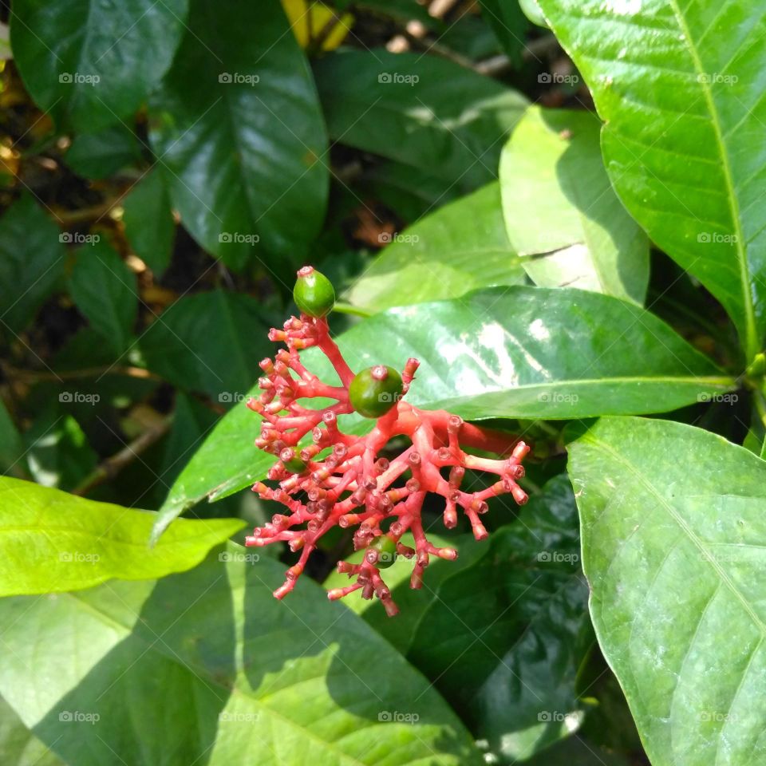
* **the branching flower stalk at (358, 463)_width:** 4 cm
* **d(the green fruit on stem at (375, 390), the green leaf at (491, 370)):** 4 cm
